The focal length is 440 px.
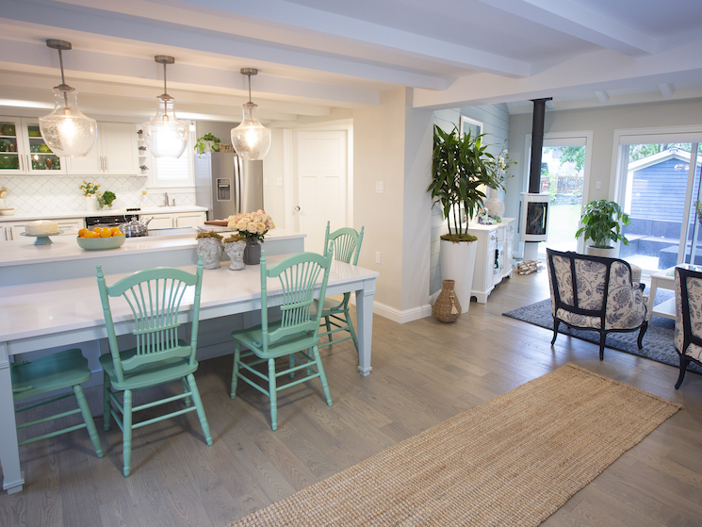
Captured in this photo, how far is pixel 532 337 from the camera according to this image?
13.3 ft

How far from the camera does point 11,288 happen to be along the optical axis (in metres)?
2.91

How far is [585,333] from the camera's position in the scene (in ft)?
13.4

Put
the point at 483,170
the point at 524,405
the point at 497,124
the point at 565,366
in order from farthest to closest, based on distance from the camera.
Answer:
the point at 497,124 > the point at 483,170 > the point at 565,366 > the point at 524,405

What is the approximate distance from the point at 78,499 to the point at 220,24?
243 cm

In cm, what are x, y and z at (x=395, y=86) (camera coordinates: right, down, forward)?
(43, -168, 413)

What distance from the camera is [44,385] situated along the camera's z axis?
89.7 inches

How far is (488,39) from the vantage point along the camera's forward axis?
2619 millimetres

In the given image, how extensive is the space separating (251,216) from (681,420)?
3.15 metres

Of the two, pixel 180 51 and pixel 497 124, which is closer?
pixel 180 51

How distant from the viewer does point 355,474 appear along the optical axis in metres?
2.26

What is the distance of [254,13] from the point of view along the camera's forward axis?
208 centimetres

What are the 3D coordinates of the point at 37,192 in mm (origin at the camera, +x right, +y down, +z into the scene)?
(-4092, -936, 6070)

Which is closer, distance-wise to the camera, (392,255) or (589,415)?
(589,415)

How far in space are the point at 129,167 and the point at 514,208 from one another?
5826mm

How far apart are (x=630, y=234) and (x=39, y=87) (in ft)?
22.4

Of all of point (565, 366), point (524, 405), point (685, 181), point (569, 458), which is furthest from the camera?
point (685, 181)

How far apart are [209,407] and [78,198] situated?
4.76 meters

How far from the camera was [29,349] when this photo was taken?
2164 mm

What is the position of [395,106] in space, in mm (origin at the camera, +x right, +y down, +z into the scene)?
(439, -1533, 4255)

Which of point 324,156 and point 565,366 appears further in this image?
point 324,156

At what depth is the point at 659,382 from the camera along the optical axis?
3148 mm

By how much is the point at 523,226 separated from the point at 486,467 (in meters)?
5.25
